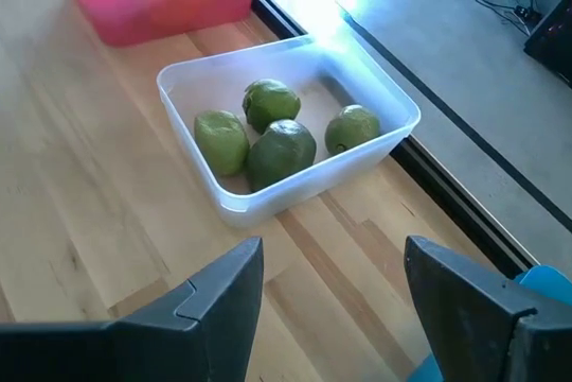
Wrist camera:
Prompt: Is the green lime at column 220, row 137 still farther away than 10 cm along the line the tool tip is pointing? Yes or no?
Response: Yes

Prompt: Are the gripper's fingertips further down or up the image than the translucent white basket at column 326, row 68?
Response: The gripper's fingertips are further down in the image.

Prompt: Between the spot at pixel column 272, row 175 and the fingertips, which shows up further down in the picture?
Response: In the picture, the fingertips appear further down.

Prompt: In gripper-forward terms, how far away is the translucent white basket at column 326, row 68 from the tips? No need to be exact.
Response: 28 cm in the pointing direction.

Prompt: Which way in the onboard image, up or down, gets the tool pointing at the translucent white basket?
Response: That's a move up.

